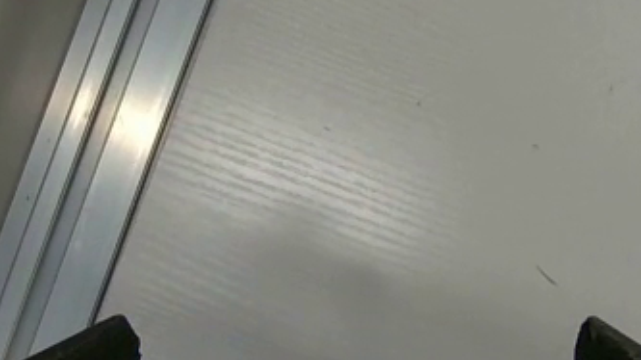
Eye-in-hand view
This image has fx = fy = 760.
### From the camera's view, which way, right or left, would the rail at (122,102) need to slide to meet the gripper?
Right

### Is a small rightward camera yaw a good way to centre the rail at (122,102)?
No

